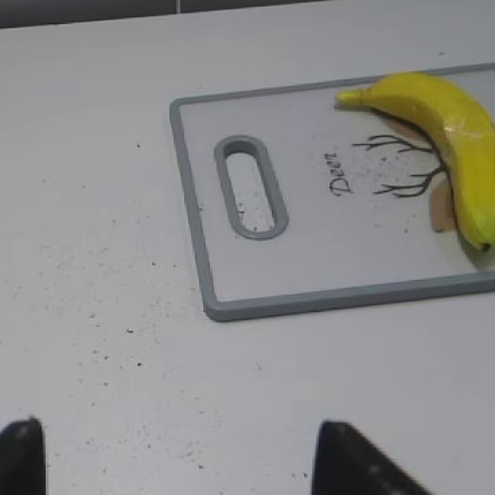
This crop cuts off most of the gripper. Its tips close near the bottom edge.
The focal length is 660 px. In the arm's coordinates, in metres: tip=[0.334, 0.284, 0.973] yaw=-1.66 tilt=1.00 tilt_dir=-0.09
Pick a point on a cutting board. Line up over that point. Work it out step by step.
Cutting board: pixel (338, 296)
Where the gripper would land: below the image
Error right in the image ≈ 0.103 m
Error up in the image ≈ 0.201 m
Image right, in the arm's axes = (cos(yaw), sin(yaw)) = (cos(-1.66), sin(-1.66)) = (-0.089, -0.996)
Image up, in the arm's axes = (-sin(yaw), cos(yaw)) = (0.996, -0.089)
Move = error right * image right + error up * image up = 0.103 * (-0.089, -0.996) + 0.201 * (0.996, -0.089) = (0.191, -0.120) m
New position = tip + move = (0.334, 0.284) + (0.191, -0.120) = (0.525, 0.164) m
Length of the move = sqrt(0.191^2 + (-0.120)^2) = 0.226 m
Lined up before moving (within 0.02 m)? 0.226 >= 0.02, so no
